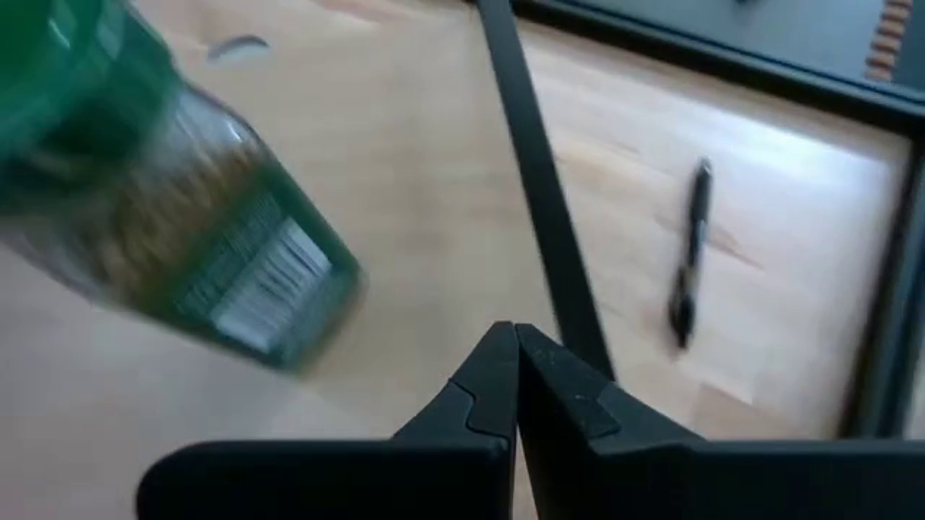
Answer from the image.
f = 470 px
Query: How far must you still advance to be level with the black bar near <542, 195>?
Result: 0.237 m
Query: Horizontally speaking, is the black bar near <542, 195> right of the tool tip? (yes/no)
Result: yes
